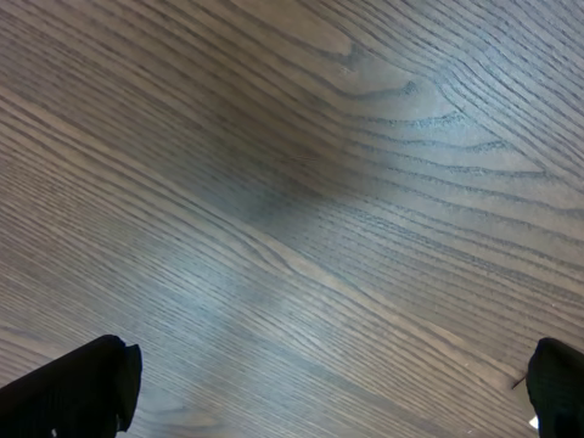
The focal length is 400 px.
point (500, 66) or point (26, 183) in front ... point (500, 66)
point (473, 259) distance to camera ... 0.243 m
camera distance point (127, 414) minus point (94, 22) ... -0.118 m
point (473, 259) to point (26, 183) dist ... 0.286 m
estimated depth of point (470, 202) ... 0.231 m
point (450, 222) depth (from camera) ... 0.236 m
